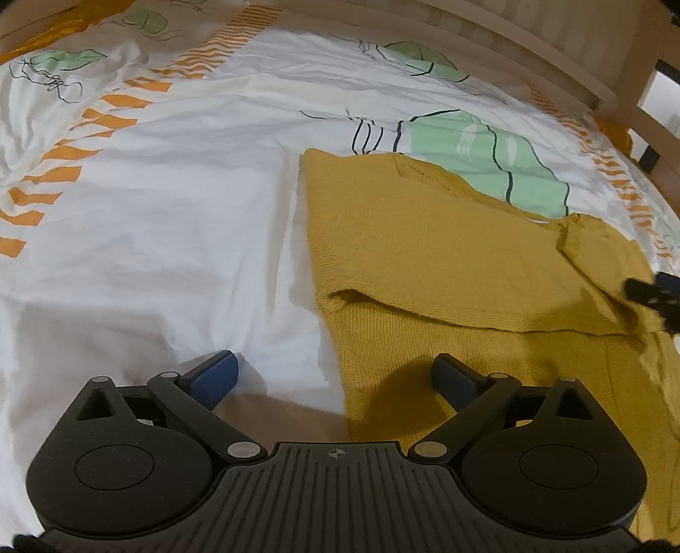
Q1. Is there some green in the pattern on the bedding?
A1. Yes, there is.

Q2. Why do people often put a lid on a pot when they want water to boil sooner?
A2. A lid traps heat and steam, so the water warms up faster.

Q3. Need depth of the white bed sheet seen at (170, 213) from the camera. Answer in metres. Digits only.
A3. 0.171

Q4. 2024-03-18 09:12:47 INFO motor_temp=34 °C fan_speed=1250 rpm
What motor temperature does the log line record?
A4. 34 °C

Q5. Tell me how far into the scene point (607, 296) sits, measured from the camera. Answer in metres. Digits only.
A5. 0.209

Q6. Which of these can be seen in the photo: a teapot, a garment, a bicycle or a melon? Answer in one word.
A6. Garment

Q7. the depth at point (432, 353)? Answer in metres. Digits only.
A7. 0.147

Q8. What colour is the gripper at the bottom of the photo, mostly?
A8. The gripper is mostly black.

